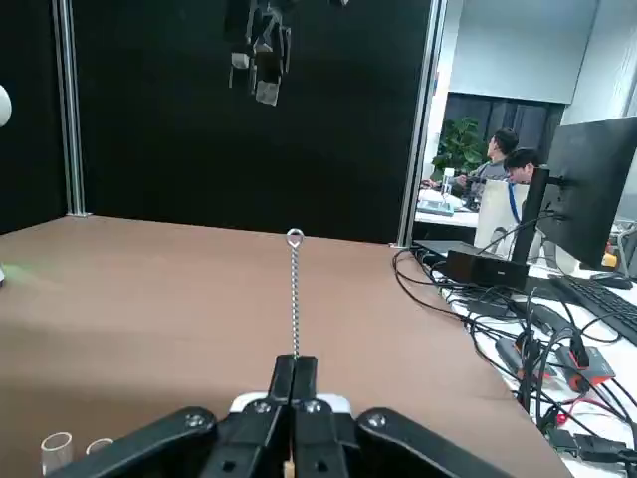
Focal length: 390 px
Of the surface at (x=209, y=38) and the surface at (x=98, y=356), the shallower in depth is the surface at (x=98, y=356).
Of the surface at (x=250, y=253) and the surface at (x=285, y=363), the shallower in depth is the surface at (x=285, y=363).
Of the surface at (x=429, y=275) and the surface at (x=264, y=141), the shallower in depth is the surface at (x=429, y=275).
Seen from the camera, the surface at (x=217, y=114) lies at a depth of 123.8 cm.
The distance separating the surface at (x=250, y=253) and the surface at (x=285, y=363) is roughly 97.3 cm.
